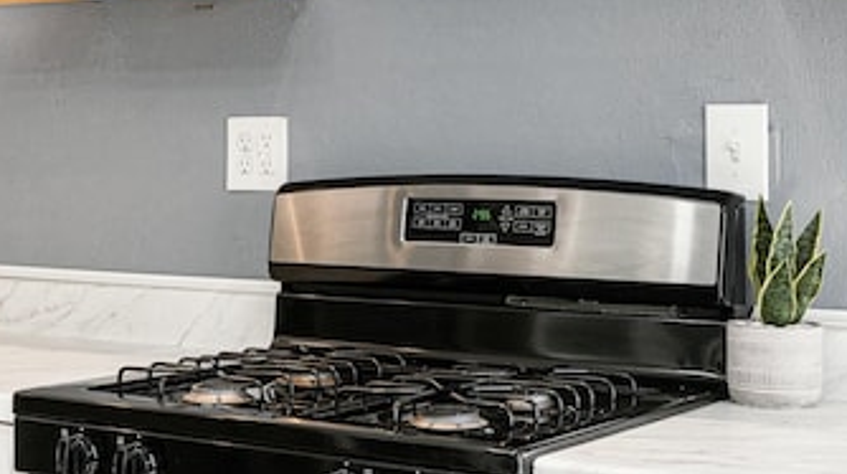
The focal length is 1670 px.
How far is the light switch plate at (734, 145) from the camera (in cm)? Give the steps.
Opposite edges: (748, 102), (748, 200)
True size ≈ 13.6 cm
Apparent size = 200 − 102 = 98 px
Depth = focal length × true size ÷ apparent size = 1670 × 13.6 ÷ 98 = 231.8 cm
